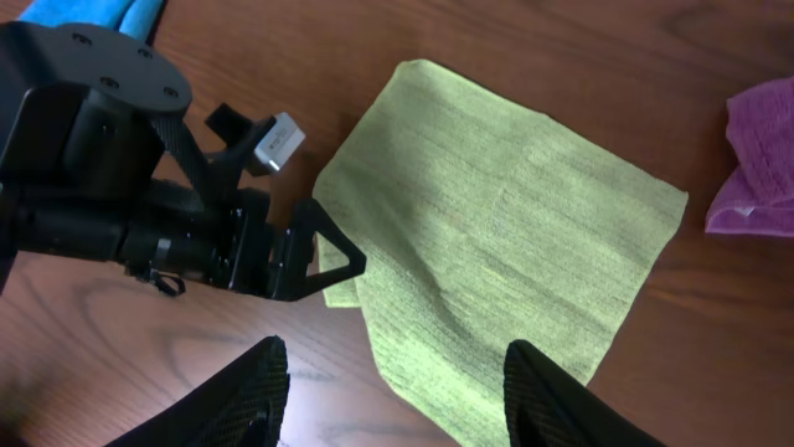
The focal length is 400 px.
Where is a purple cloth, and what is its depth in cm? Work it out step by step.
Position in the image: (751, 210)
Edge pixels: (749, 90), (749, 232)
Size in the image = 232 - 90 = 142 px
Physical size ≈ 12.6 cm
Depth = focal length * physical size / size in the image = 400 * 12.6 / 142 = 35.5 cm
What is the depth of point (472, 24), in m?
0.42
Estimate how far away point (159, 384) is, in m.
0.40
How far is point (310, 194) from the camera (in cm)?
40.9
